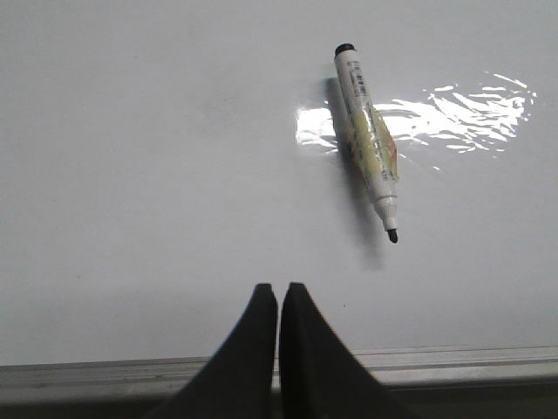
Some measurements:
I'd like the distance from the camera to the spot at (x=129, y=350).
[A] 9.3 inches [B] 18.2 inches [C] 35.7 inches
A
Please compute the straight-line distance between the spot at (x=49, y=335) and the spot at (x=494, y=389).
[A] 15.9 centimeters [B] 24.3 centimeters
B
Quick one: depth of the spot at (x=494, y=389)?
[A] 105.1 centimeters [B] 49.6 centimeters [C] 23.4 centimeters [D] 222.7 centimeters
C
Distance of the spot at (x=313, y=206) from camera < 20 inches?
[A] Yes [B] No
A
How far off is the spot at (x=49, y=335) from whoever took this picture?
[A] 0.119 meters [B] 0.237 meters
B
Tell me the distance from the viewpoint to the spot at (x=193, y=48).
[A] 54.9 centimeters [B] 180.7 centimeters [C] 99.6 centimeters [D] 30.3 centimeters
D
